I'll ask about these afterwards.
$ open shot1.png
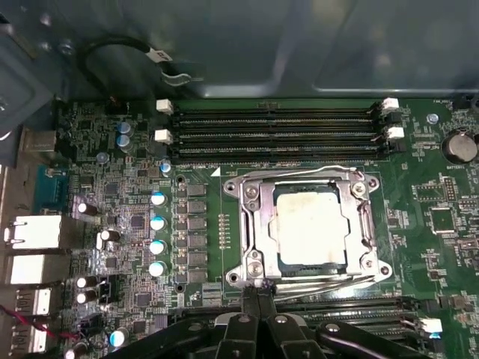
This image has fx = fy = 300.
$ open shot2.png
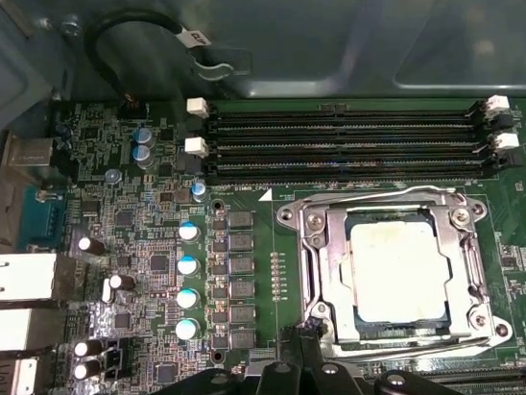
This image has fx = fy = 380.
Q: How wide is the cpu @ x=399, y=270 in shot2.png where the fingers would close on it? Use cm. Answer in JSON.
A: {"result_cm": 4.5}
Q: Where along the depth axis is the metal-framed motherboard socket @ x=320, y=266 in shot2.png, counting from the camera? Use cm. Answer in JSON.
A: {"result_cm": 17.1}
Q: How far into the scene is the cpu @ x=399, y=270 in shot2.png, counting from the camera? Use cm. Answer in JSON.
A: {"result_cm": 17.0}
